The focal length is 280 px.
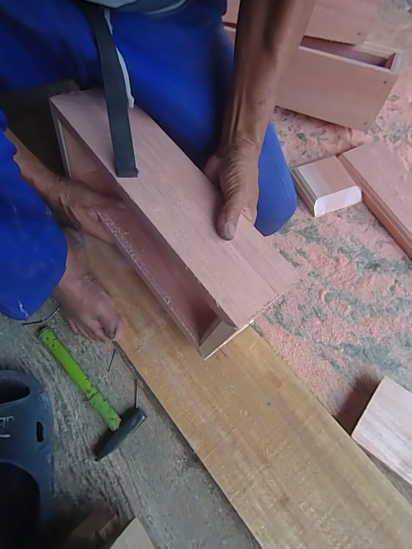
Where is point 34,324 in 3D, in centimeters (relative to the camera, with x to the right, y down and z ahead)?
(-31.7, 9.2, 50.6)

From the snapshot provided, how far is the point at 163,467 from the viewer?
0.423 metres

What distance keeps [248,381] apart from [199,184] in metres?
0.303

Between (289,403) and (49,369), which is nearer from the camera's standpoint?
(289,403)

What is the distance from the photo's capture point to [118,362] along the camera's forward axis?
48.5 centimetres

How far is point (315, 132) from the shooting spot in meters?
0.687

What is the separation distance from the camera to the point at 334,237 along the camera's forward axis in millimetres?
574

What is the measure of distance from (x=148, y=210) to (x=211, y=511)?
434 millimetres

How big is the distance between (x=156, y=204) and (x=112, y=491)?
1.388ft

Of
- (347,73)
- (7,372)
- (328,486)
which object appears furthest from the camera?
(347,73)

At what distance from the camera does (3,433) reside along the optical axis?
386 millimetres

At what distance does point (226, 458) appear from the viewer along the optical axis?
0.401 m

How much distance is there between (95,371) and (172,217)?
1.033 ft

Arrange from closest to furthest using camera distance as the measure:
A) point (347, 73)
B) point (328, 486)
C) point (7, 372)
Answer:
point (328, 486)
point (7, 372)
point (347, 73)

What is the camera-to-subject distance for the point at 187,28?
37.5 cm

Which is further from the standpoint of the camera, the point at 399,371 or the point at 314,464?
the point at 399,371

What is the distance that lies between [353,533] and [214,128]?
57.9 centimetres

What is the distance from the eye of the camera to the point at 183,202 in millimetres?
350

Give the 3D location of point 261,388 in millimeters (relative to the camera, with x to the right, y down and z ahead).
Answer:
(85, 177, 437)

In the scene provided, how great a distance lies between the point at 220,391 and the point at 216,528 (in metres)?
0.187

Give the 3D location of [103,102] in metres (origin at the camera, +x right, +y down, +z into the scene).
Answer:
(-0.145, -0.241, 0.398)

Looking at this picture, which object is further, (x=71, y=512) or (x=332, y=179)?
(x=332, y=179)

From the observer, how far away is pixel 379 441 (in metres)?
0.417
